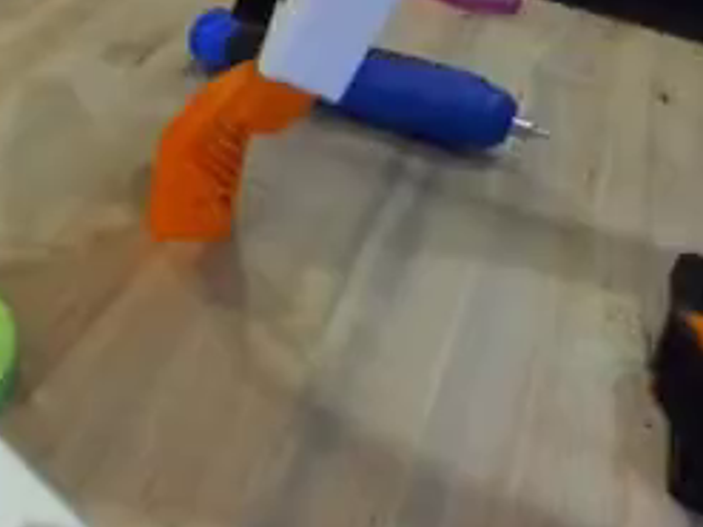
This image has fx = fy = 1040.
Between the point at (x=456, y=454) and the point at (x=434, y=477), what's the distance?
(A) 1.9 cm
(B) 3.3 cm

(A) 1.9 cm

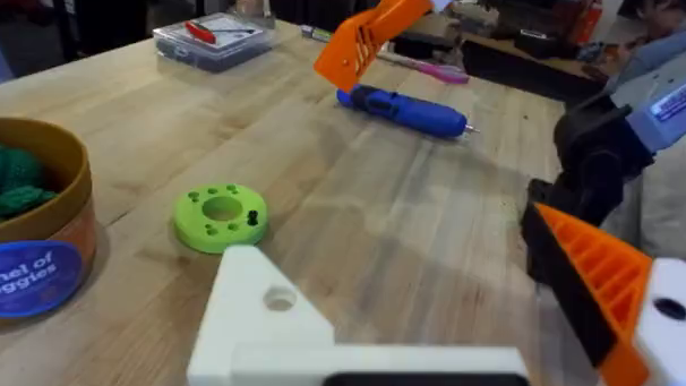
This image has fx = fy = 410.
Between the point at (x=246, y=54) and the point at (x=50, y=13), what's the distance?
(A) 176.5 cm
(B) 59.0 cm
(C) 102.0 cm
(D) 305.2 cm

(D) 305.2 cm

